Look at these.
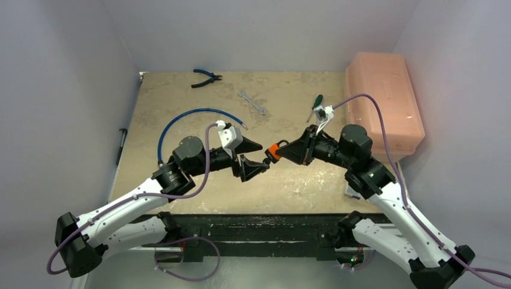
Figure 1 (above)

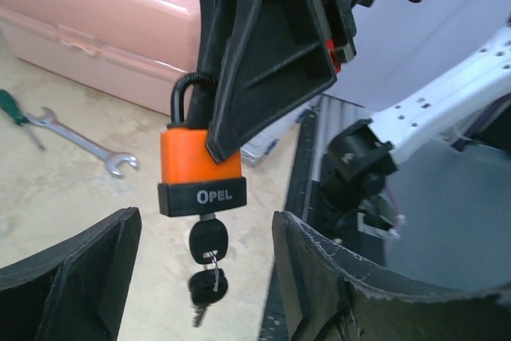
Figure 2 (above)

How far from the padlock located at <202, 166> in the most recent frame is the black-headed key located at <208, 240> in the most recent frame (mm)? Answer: Estimated: 38 millimetres.
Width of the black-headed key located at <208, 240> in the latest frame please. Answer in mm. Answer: I'd estimate 21 millimetres.
